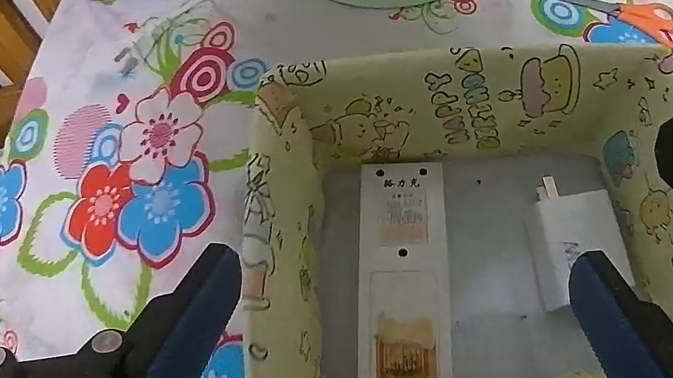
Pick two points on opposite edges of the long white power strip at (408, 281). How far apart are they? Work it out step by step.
Physical span: about 4.5 cm
Endpoints: (358, 281), (449, 282)
Span in the image = sqrt((449 - 358)^2 + (282 - 281)^2) = 91 px
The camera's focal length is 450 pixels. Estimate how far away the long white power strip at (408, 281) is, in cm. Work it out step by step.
Depth = focal length * physical span / span in the image = 450 * 4.5 / 91 = 22.3 cm
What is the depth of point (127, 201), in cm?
26.2
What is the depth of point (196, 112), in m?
0.297
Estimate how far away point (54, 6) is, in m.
0.415
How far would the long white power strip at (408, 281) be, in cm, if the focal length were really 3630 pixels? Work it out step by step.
Depth = focal length * physical span / span in the image = 3630 * 4.5 / 91 = 179.5 cm
